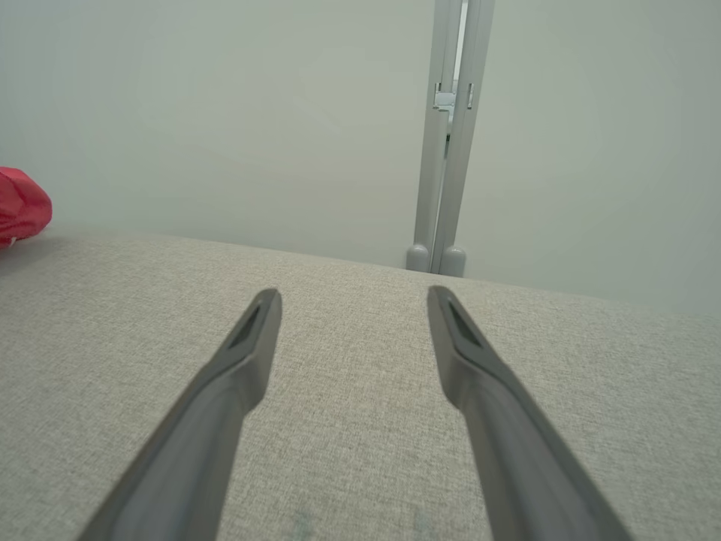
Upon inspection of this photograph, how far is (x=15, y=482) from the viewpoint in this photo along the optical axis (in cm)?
15.2

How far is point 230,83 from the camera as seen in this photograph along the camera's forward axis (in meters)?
0.55

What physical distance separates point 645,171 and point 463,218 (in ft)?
0.74

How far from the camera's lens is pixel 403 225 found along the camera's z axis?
609mm

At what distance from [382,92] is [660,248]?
42.0 cm

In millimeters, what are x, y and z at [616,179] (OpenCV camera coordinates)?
(318, -113, 469)

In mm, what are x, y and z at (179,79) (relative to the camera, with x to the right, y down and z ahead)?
(-285, -301, 559)

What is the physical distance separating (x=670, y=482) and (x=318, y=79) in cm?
55.4

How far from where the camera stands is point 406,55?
1.616 feet

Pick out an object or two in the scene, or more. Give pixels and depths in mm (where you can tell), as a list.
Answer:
- grey metal post (460, 150)
- pale wall (236, 113): 570 mm

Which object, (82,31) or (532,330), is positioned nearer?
(532,330)

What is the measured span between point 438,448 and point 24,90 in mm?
909

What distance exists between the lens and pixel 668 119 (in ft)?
1.34

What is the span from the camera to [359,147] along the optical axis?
56.4 cm

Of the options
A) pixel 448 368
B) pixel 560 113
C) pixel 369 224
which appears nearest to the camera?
pixel 448 368

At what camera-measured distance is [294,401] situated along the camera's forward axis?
199mm

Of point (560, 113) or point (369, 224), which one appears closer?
point (560, 113)

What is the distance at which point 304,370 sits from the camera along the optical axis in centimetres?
21.9
